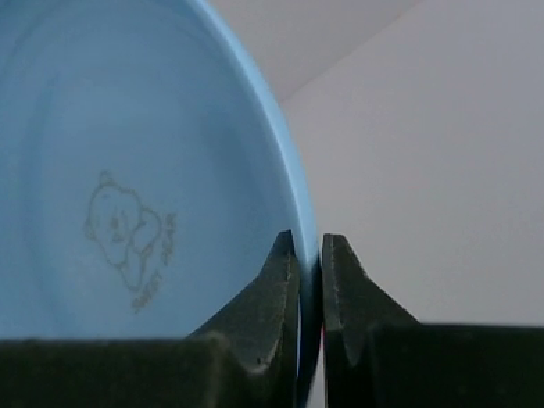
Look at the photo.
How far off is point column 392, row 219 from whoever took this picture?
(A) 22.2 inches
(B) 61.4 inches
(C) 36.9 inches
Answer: (A)
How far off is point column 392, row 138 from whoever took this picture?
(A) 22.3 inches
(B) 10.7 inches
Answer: (A)
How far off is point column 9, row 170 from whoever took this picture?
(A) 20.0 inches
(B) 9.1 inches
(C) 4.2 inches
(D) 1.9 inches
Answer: (B)
